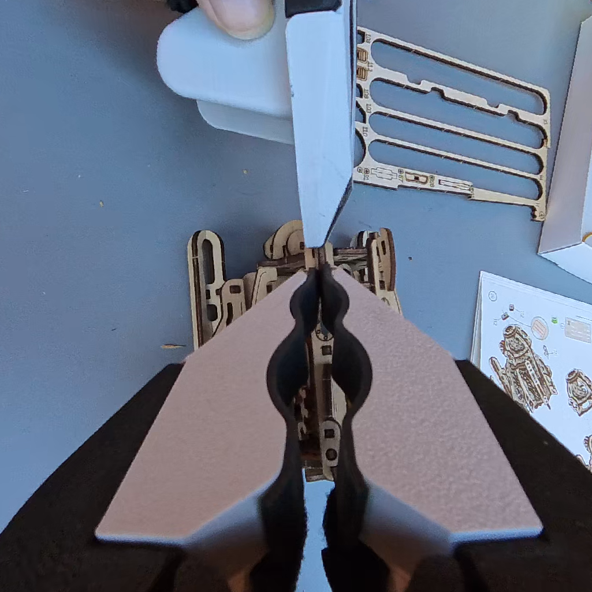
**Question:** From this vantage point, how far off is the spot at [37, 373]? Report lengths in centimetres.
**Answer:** About 19.8 cm.

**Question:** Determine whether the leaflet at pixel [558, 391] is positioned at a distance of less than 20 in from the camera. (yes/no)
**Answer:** Yes.

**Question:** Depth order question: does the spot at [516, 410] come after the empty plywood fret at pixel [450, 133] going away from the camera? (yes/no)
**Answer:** No.

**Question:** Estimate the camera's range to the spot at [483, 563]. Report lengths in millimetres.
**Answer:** About 58 mm.

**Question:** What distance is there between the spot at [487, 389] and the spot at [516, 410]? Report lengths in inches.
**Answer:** About 0.3 in.

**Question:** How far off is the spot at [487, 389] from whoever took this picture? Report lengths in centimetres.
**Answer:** About 8.6 cm.

